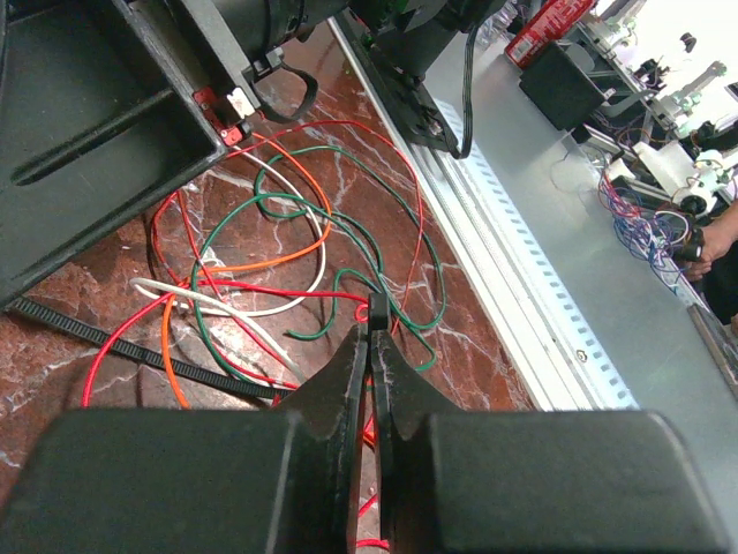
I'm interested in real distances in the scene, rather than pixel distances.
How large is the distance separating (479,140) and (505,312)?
221 millimetres

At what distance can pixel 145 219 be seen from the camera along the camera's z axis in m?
0.183

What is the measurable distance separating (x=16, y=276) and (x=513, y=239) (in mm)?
339

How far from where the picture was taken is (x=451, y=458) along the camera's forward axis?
3.2 centimetres

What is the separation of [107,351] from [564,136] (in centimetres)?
71.2

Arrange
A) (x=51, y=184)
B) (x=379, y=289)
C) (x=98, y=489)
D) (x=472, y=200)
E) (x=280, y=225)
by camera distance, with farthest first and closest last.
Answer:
1. (x=472, y=200)
2. (x=379, y=289)
3. (x=280, y=225)
4. (x=51, y=184)
5. (x=98, y=489)

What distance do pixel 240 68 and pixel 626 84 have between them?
3.102 meters

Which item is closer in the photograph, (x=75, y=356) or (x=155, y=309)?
(x=75, y=356)

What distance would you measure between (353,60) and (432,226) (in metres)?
0.175

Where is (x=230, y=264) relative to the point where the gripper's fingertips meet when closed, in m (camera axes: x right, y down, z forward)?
(-0.055, -0.024, 0.047)

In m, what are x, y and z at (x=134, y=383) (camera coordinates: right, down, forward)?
(-0.078, 0.035, 0.148)

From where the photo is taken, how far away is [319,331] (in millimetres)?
206

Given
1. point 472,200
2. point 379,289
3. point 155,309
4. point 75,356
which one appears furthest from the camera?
point 472,200

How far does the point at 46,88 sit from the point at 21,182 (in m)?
0.027

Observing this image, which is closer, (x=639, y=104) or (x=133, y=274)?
(x=133, y=274)

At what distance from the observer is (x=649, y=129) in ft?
8.262

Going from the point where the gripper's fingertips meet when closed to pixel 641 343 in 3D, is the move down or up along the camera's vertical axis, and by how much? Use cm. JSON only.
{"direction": "down", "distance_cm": 4.3}

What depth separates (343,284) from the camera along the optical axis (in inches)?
9.15

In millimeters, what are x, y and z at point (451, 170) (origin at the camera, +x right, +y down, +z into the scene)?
(69, -92, 385)

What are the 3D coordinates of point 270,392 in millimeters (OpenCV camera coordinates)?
(-39, 44, 175)

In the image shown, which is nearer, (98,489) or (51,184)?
(98,489)

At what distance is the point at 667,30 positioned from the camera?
2726 millimetres

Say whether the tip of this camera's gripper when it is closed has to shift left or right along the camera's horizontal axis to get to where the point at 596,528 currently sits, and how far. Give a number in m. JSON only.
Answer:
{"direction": "right", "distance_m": 0.021}

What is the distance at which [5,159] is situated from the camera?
0.114 metres

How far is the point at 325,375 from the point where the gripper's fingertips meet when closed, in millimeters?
50

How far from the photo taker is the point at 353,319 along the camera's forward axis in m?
0.224

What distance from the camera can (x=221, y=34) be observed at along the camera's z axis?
5.41 inches
